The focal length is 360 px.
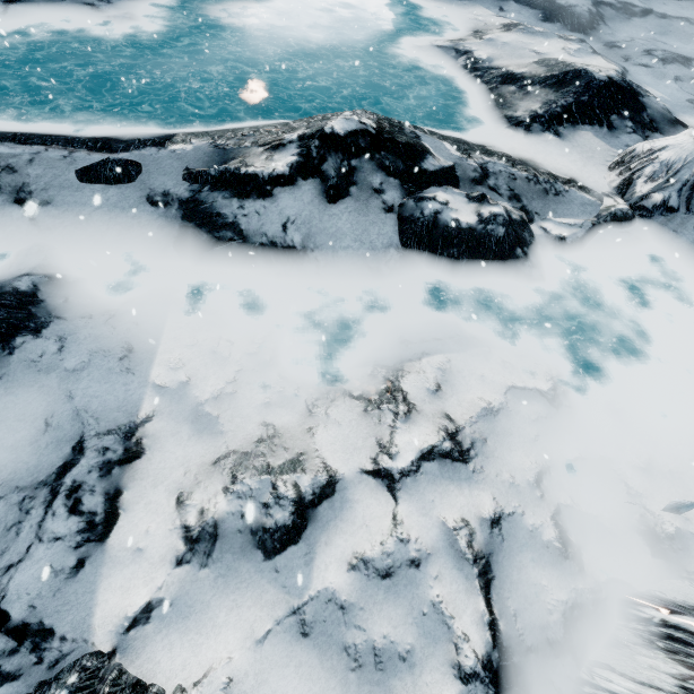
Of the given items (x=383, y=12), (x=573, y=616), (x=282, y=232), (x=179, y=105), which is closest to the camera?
(x=573, y=616)

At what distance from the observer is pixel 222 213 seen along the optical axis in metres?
5.03

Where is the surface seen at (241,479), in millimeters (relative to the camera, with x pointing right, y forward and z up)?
(-888, 3025, -1116)

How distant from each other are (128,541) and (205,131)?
6.53 meters

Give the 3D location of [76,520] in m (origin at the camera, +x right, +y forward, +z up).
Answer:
(-2.06, 2.73, -1.32)

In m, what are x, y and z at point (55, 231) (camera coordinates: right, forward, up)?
(-3.89, 4.80, 1.55)

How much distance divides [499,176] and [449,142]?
110cm

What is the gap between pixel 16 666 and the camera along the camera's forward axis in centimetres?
224

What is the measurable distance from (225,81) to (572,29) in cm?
1261

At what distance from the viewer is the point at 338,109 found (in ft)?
26.9

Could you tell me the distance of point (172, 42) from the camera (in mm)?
9195

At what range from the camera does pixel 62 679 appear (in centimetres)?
220

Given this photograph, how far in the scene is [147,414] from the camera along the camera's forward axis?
3.43 m

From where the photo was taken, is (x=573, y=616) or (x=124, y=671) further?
(x=573, y=616)

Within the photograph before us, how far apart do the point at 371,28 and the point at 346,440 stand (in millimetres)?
14099

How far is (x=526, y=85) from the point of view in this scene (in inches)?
350

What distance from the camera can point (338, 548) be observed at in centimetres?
290

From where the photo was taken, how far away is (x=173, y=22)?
9.81 meters

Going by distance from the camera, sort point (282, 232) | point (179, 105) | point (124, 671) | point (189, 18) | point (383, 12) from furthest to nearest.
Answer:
point (383, 12), point (189, 18), point (179, 105), point (282, 232), point (124, 671)

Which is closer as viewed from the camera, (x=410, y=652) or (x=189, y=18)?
(x=410, y=652)

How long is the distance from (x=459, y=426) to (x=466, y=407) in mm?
302

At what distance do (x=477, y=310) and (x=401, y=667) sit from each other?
4047 millimetres
